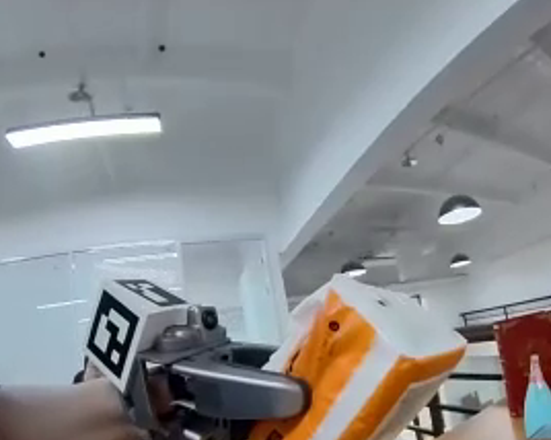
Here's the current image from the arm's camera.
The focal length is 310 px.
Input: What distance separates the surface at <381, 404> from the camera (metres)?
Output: 0.13
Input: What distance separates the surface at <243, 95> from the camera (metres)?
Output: 3.38
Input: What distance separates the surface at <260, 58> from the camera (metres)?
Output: 3.07
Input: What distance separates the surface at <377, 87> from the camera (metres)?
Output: 1.89
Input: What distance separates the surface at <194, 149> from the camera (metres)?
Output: 3.85
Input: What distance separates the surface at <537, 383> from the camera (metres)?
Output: 0.44
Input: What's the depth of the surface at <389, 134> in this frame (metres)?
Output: 1.81
